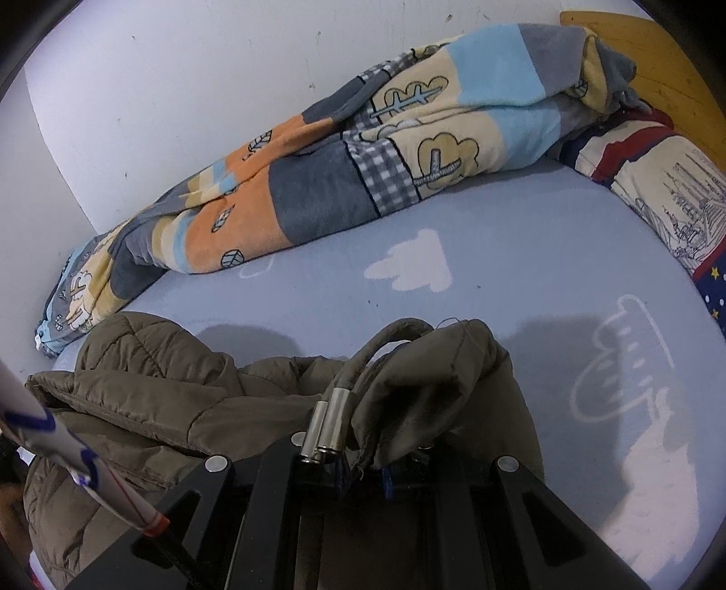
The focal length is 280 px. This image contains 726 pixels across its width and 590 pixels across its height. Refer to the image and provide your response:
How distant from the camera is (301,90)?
1.894ft

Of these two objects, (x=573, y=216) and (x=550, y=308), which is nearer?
(x=550, y=308)

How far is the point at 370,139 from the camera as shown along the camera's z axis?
31.7cm

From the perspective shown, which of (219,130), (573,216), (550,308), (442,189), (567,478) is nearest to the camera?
(567,478)

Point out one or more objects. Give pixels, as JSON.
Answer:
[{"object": "printed pillow", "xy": [672, 191]}]

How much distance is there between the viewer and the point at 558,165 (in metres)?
0.336

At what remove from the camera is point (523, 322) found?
0.631 ft

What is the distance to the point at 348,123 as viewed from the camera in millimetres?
373

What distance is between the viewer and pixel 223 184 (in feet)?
1.276

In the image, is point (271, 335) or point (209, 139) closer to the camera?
point (271, 335)

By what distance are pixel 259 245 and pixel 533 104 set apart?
0.420m

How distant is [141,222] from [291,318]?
394 mm

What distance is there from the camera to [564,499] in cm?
10.2

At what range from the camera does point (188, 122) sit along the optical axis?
588mm

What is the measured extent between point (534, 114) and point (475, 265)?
243 millimetres

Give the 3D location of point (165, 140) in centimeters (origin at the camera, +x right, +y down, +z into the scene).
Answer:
(-62.7, -56.5, 61.2)

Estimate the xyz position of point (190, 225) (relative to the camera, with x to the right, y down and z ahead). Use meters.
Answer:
(-0.265, -0.141, 0.369)

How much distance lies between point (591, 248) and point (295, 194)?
351 mm
